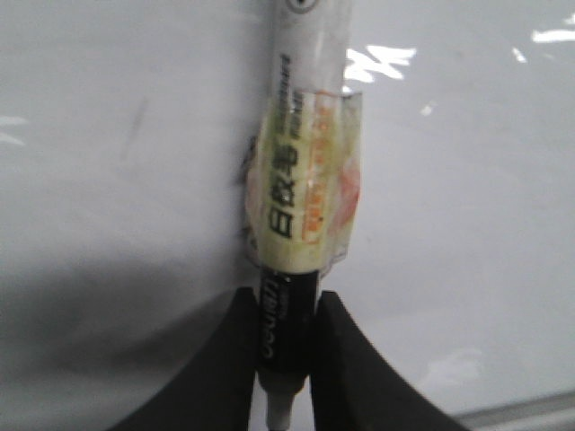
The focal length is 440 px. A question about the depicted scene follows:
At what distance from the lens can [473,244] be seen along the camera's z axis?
0.441ft

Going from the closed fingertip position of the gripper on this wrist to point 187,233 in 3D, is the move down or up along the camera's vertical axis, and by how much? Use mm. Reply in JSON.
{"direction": "up", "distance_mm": 23}

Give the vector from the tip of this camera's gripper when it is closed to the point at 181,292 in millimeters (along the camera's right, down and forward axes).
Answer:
(-30, -6, 10)

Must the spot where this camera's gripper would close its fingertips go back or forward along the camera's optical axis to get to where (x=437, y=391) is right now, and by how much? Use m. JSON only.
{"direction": "forward", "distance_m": 0.035}

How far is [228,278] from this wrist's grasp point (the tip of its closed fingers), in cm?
2.2

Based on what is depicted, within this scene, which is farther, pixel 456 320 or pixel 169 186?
pixel 456 320

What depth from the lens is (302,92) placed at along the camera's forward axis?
0.286 ft

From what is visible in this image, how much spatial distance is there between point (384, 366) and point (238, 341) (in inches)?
1.09

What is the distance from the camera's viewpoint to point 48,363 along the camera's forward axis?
0.421 feet

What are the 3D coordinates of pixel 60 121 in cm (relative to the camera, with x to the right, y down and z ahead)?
(-5.6, -1.9, 10.9)

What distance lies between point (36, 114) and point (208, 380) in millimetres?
78

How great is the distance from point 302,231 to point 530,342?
0.103m

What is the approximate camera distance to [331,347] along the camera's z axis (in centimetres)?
8.7

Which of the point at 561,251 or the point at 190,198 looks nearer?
the point at 190,198

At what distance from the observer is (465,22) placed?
0.113 meters

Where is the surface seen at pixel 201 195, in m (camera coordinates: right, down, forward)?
(-0.023, -0.001, 0.119)

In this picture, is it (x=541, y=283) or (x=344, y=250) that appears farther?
(x=541, y=283)

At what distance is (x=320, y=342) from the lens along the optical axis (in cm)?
9.6

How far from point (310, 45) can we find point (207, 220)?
0.187 ft

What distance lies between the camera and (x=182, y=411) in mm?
64

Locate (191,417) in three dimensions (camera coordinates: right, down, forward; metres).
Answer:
(-0.013, 0.031, 0.062)

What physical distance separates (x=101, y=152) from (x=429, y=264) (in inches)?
3.86

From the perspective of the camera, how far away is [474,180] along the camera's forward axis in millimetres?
128

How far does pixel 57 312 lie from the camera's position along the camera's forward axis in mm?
124
